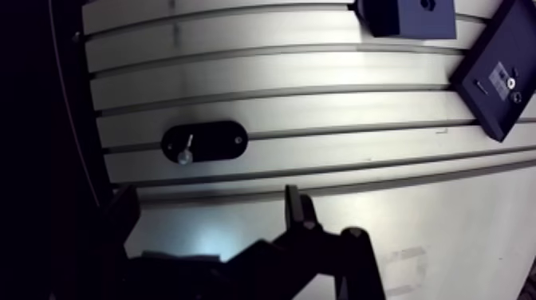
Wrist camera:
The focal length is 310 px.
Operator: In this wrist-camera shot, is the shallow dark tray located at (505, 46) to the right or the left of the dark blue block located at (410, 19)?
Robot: Right.
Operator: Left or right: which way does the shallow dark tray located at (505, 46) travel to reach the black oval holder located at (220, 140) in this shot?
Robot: Left.
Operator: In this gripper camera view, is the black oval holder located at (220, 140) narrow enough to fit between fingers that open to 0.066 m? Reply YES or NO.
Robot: YES.
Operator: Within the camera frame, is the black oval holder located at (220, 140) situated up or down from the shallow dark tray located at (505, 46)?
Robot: Down.
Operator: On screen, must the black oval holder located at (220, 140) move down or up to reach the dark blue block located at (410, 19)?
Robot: Up.
